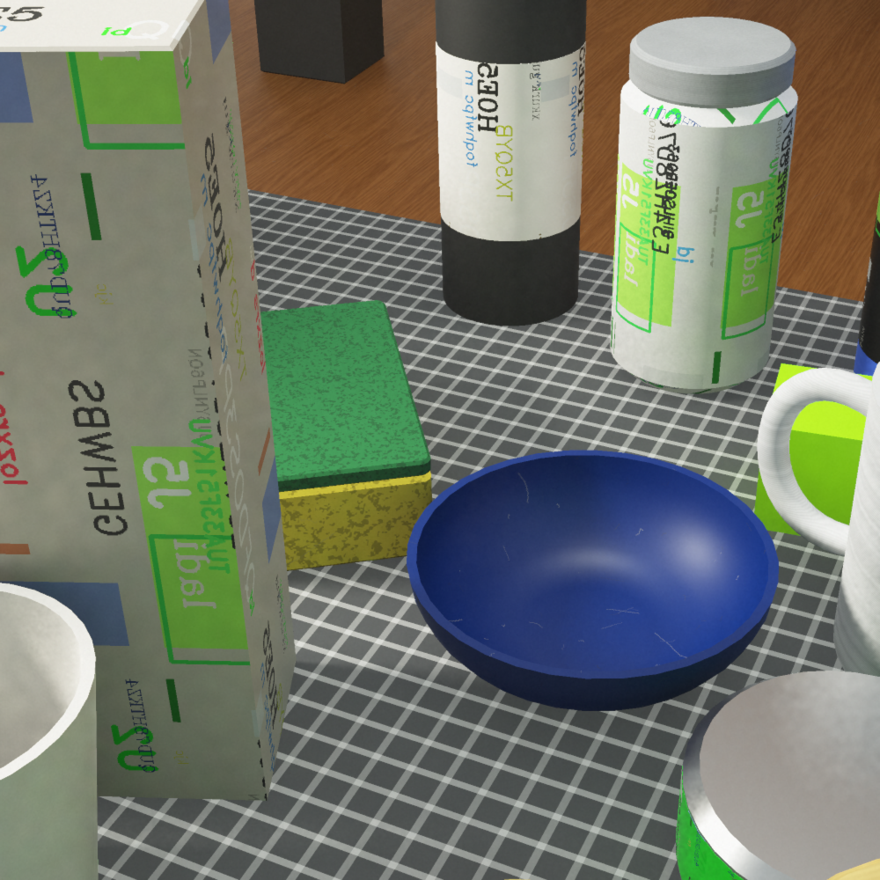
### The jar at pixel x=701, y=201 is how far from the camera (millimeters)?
roughly 538 mm

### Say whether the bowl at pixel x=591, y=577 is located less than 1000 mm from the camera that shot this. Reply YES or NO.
YES

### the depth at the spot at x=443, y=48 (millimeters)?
roughly 589 mm

